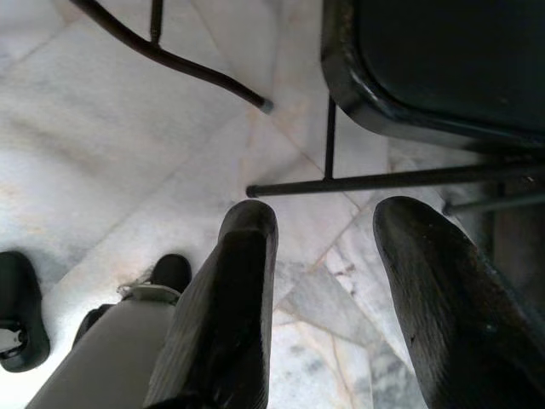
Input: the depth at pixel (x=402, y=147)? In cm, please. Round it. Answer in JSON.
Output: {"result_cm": 75}
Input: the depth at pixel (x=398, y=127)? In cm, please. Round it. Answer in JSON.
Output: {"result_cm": 29}
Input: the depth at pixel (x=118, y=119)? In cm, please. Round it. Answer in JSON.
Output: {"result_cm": 62}
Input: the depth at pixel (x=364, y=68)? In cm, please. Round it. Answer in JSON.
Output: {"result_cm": 27}
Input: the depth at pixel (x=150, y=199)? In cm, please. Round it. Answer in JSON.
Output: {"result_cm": 62}
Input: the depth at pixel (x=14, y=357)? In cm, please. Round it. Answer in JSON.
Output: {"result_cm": 54}
